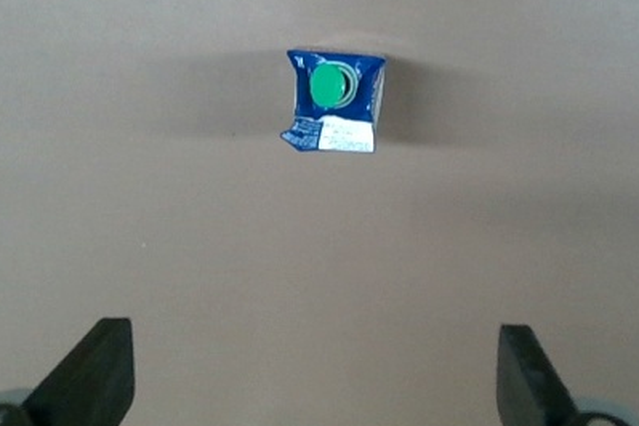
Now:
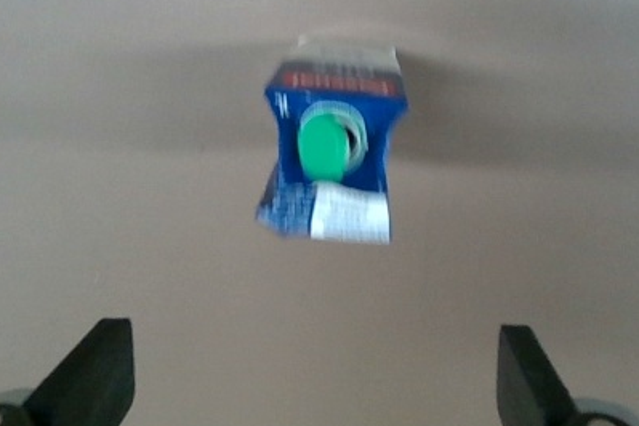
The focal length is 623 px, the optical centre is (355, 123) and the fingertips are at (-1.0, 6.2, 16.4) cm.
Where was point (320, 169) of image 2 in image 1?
[325, 101]
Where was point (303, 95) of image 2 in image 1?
[313, 58]
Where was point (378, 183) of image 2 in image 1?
[366, 115]
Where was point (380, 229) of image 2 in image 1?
[367, 146]
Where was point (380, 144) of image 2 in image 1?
[368, 86]
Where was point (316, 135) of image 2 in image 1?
[322, 77]
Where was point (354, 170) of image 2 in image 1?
[349, 102]
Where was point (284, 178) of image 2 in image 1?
[300, 110]
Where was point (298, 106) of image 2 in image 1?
[310, 65]
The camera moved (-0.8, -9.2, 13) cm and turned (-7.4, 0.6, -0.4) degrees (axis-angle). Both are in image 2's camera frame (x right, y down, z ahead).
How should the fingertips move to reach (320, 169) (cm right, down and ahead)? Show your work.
In image 1: (325, 101)
Lens distortion: small
Without the rotation = (325, 101) rotated by (7.4, -0.6, 0.4) degrees = (318, 19)
Parallax in y = 19 - 169 = -150 px
Pixels from centre = 19 - 123 = -104 px
Depth = (focal length × move down - pixels from centre × move ahead) / parallax = (623 × (-9.2) - (-104) × 13) / (-150) = (-5731.6 - (-1352)) / (-150) = -4379.6 / (-150) = 29.2 cm
Right of the camera = (x - centre x) × depth / focal length = (320 - 355) × 29.2 / 623 = -1.6 cm
Down from the camera = (y - centre y) × depth / focal length = (169 - 123) × 29.2 / 623 = 2.2 cm
Offset = (right, down, depth) - fingertips = (-1.6, 2.2, 29.2) - (-1.0, 6.2, 16.4) = (-0.6, -4.0, 12.8) cm
Between the fingers? no
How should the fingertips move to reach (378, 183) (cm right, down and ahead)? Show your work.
In image 1: (366, 115)
Lens distortion: small
Without the rotation = (366, 115) rotated by (7.4, -0.6, 0.4) degrees = (360, 34)
Parallax in y = 34 - 183 = -149 px
Pixels from centre = 34 - 123 = -89 px
Depth = (focal length × move down - pixels from centre × move ahead) / parallax = (623 × (-9.2) - (-89) × 13) / (-149) = (-5731.6 - (-1157)) / (-149) = -4574.6 / (-149) = 30.7 cm
Right of the camera = (x - centre x) × depth / focal length = (378 - 355) × 30.7 / 623 = 1.1 cm
Down from the camera = (y - centre y) × depth / focal length = (183 - 123) × 30.7 / 623 = 3.0 cm
Offset = (right, down, depth) - fingertips = (1.1, 3.0, 30.7) - (-1.0, 6.2, 16.4) = (2.1, -3.2, 14.3) cm
Between the fingers? no
